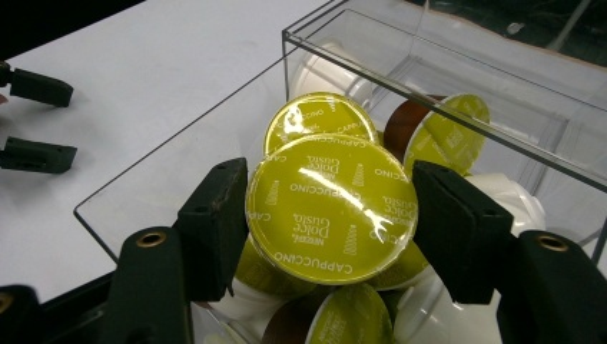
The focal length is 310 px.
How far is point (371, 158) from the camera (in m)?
0.092
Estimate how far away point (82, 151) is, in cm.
25.7
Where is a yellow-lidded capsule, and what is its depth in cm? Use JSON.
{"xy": [329, 208], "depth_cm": 8.8}
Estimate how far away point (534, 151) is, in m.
0.108
